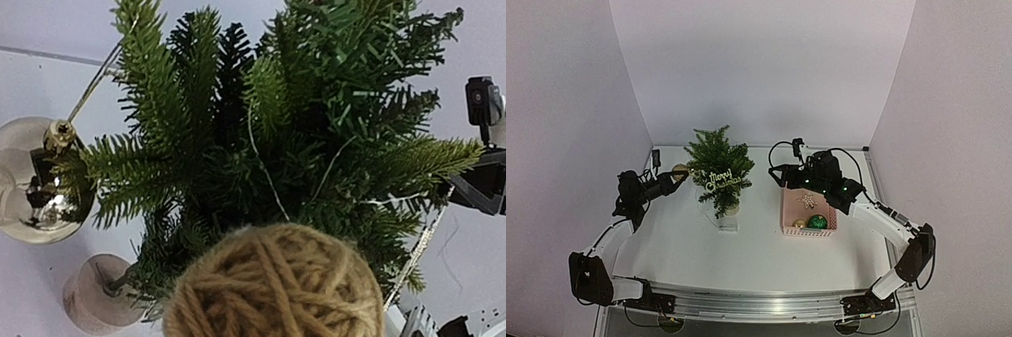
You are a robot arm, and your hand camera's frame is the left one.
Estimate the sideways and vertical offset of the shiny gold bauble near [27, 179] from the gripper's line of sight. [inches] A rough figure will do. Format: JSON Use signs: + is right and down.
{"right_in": -4, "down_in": 0}
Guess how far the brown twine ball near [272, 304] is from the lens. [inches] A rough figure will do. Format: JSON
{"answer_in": 2}
